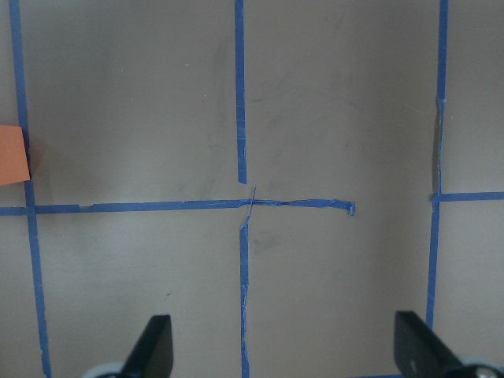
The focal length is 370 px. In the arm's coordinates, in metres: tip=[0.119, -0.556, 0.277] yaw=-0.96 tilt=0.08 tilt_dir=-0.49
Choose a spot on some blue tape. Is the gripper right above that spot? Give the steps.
Blue tape: pixel (239, 87)
Going straight down, the gripper lands at: (249, 222)
Error right in the image ≈ -0.008 m
Error up in the image ≈ 0.158 m
Image right, in the arm's axes = (cos(yaw), sin(yaw)) = (cos(-0.96), sin(-0.96)) = (0.574, -0.819)
Image up, in the arm's axes = (-sin(yaw), cos(yaw)) = (0.819, 0.574)
Move = error right × image right + error up × image up = -0.008 × (0.574, -0.819) + 0.158 × (0.819, 0.574) = (0.125, 0.097) m
Target = tip + move = (0.119, -0.556) + (0.125, 0.097) = (0.244, -0.459) m
Distance to move = √(0.125² + 0.097²) = 0.158 m
Lined up (within 0.02 m)? 0.158 ≥ 0.02, so no
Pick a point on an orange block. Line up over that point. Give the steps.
Orange block: pixel (12, 153)
Going straight down, the gripper lands at: (249, 222)
Error right in the image ≈ -0.252 m
Error up in the image ≈ 0.087 m
Image right, in the arm's axes = (cos(yaw), sin(yaw)) = (cos(-0.96), sin(-0.96)) = (0.574, -0.819)
Image up, in the arm's axes = (-sin(yaw), cos(yaw)) = (0.819, 0.574)
Move = error right × image right + error up × image up = -0.252 × (0.574, -0.819) + 0.087 × (0.819, 0.574) = (-0.073, 0.256) m
Target = tip + move = (0.119, -0.556) + (-0.073, 0.256) = (0.046, -0.300) m
Distance to move = √((-0.073)² + 0.256²) = 0.266 m
Lined up before the move (within 0.02 m)? 0.266 ≥ 0.02, so no
